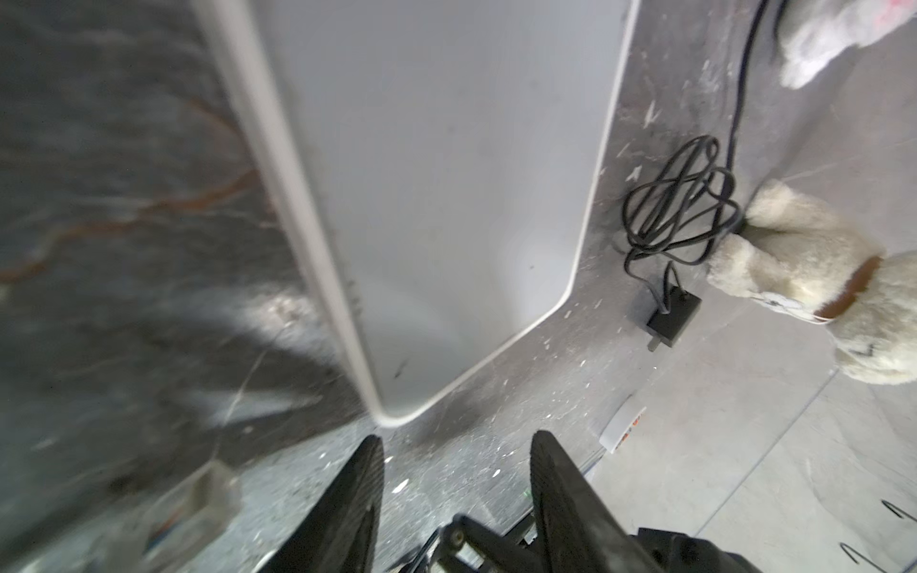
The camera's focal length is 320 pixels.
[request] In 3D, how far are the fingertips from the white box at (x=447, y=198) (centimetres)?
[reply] 7.5 cm away.
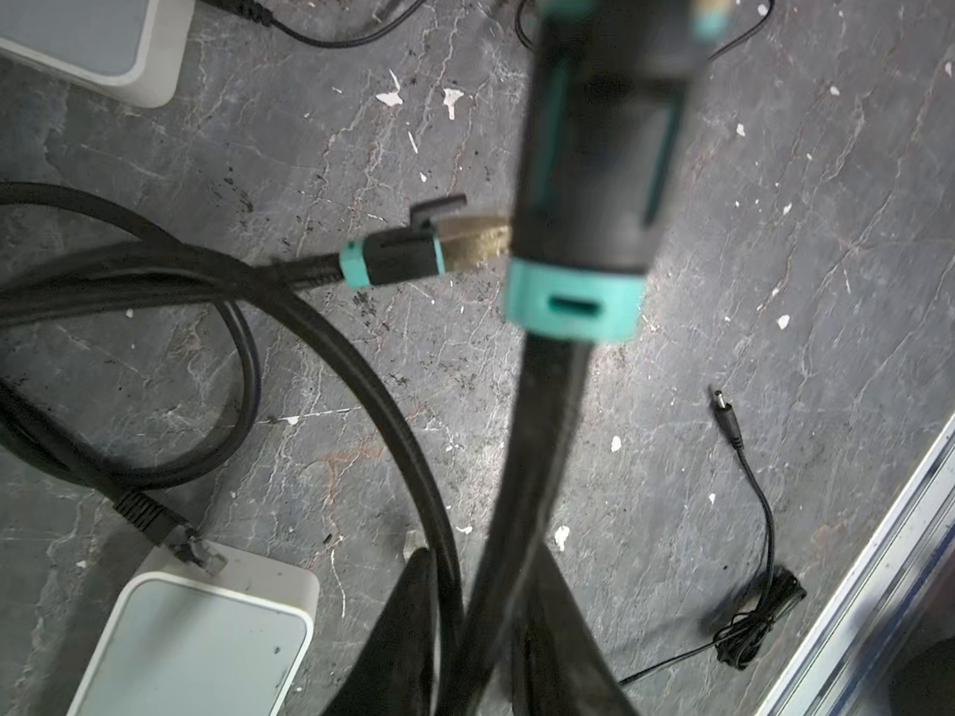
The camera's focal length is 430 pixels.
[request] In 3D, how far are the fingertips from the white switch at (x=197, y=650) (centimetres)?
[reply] 13.9 cm away.
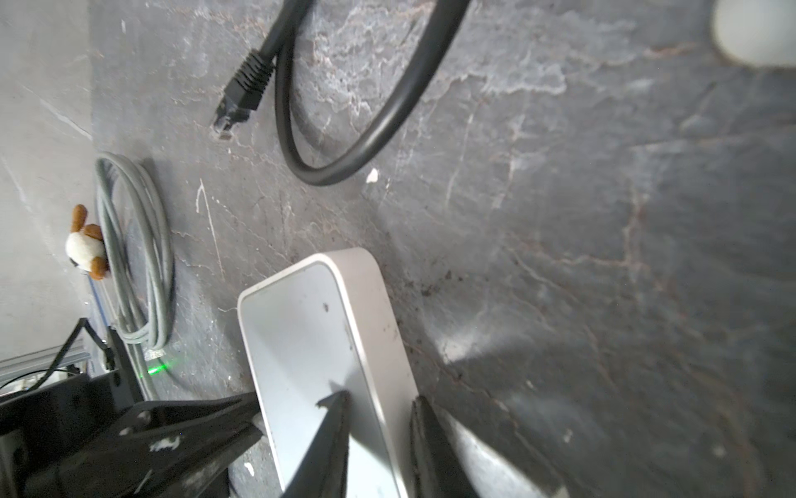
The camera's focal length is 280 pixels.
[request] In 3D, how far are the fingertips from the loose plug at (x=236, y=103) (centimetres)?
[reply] 13.0 cm away.
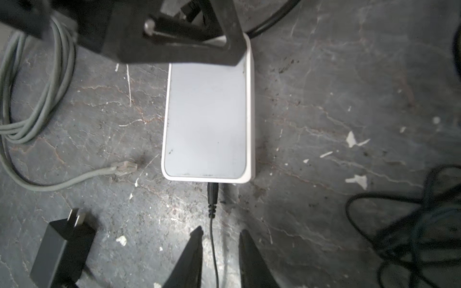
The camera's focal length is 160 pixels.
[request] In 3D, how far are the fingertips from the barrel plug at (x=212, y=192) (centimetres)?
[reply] 3.0 cm away.
